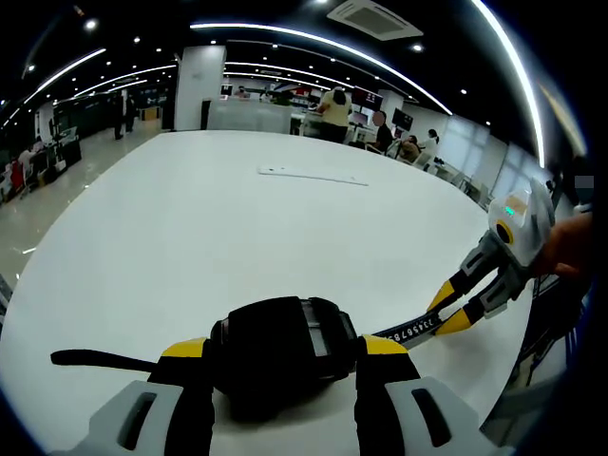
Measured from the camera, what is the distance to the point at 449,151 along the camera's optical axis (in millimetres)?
4288

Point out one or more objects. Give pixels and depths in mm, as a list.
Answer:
- black tape measure case [283,347]: 73 mm

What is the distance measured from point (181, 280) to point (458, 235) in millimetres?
630

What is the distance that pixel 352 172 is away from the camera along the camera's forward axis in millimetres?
588

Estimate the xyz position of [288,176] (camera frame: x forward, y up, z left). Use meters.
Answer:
(0.445, 0.149, 0.013)

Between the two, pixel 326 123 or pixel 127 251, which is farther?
pixel 326 123

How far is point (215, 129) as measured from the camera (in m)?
0.885

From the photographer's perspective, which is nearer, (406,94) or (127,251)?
(127,251)

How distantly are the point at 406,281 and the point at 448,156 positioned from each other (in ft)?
21.826

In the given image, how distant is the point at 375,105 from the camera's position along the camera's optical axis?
299.9cm

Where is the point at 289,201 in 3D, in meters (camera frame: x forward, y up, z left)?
(0.347, 0.069, 0.008)

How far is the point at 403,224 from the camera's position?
1.247ft

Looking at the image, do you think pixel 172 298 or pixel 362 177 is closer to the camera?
pixel 172 298

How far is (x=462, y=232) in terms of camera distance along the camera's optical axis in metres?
0.458

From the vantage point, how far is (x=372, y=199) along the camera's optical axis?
1.445ft

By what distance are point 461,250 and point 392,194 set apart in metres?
0.252

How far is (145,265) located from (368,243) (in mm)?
304

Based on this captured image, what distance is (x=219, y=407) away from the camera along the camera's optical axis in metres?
0.102
